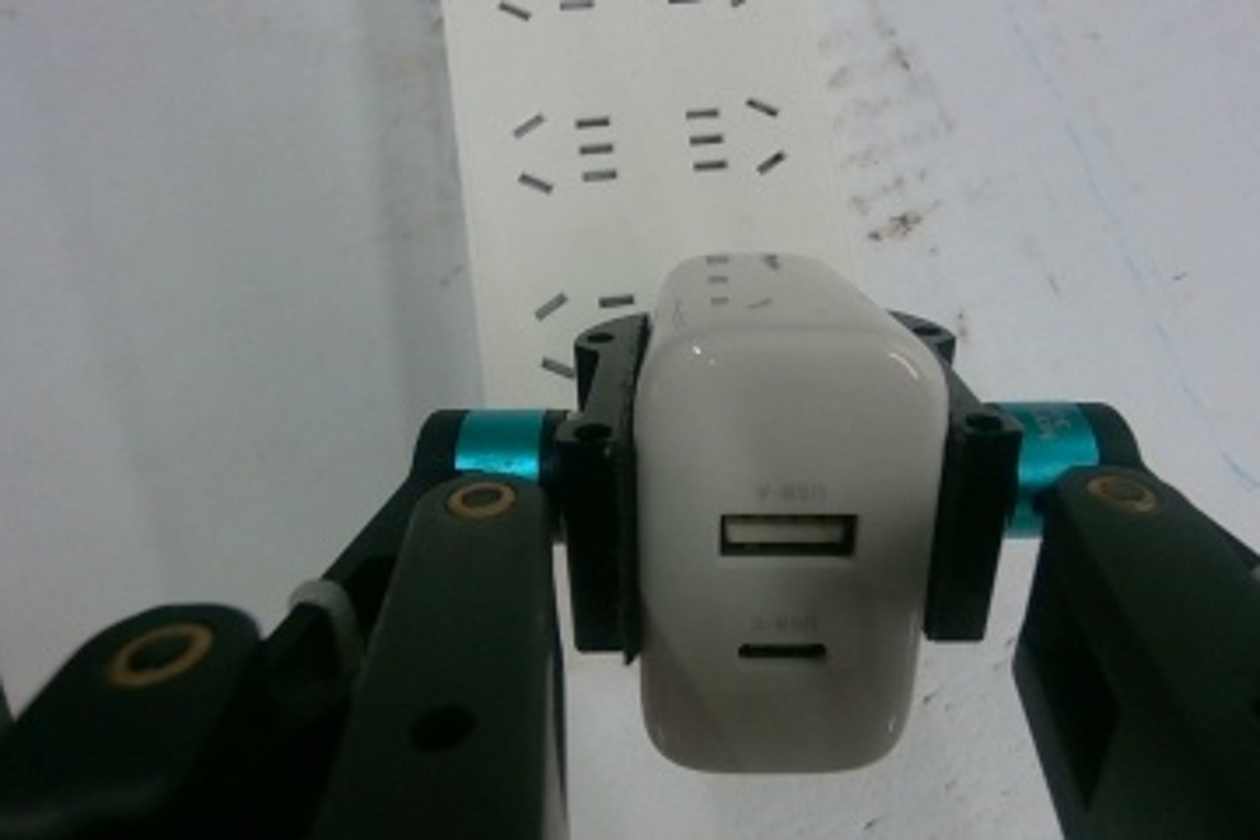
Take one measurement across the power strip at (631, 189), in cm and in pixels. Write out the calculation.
Real span: about 8.4 cm
Opposite edges: (467, 207), (836, 168)
Apparent span = sqrt((836 - 467)^2 + (207 - 168)^2) = 371 px
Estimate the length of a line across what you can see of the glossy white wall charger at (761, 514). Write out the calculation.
Real span: about 3.3 cm
Opposite edges: (638, 514), (932, 514)
Apparent span = 932 - 638 = 294 px
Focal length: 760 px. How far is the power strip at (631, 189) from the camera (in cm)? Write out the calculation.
Depth = focal length * real span / apparent span = 760 * 8.4 / 371 = 17.2 cm
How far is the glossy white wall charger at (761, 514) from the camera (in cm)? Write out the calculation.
Depth = focal length * real span / apparent span = 760 * 3.3 / 294 = 8.5 cm
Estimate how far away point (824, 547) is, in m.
0.087
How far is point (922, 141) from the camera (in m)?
0.213
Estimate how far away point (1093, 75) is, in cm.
22.2
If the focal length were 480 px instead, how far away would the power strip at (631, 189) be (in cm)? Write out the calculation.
Depth = focal length * real span / apparent span = 480 * 8.4 / 371 = 10.9 cm
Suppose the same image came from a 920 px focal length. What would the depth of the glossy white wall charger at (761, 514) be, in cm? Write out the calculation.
Depth = focal length * real span / apparent span = 920 * 3.3 / 294 = 10.3 cm
